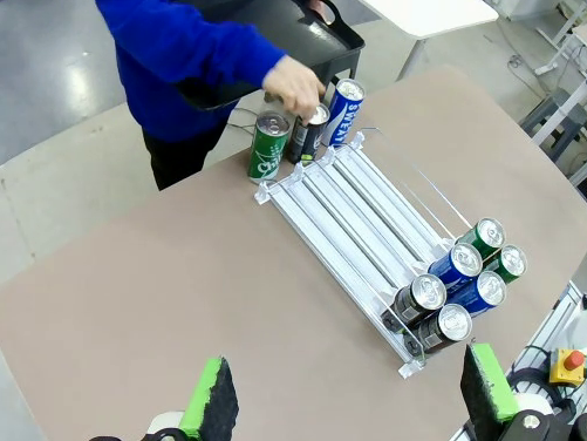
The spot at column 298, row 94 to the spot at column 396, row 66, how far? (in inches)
83.6 inches
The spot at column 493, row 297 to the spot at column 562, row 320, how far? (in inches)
21.3 inches
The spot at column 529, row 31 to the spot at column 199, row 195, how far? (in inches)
155.1 inches
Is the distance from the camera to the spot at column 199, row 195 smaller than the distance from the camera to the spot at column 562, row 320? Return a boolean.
True
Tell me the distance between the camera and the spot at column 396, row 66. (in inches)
96.7 inches
